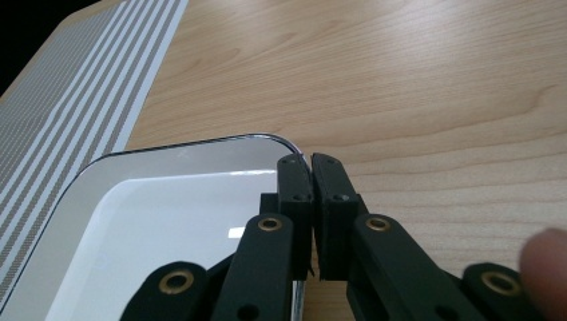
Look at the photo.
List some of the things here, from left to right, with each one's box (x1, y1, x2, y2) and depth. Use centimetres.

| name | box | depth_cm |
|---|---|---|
| gray striped placemat | [0, 0, 187, 310] | 31.6 |
| white enamel tray | [0, 135, 298, 321] | 17.2 |

